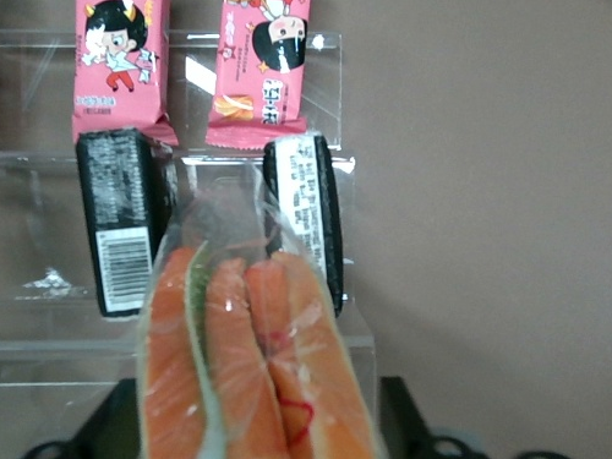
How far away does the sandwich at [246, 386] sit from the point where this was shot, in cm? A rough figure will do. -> 10 cm.
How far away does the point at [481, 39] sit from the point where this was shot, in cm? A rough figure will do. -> 33 cm.
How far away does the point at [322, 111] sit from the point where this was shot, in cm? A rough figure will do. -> 33 cm.
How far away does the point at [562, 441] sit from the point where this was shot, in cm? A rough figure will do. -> 35 cm.
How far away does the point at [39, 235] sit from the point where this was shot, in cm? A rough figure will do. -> 32 cm.
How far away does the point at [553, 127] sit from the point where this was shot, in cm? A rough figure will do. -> 34 cm.
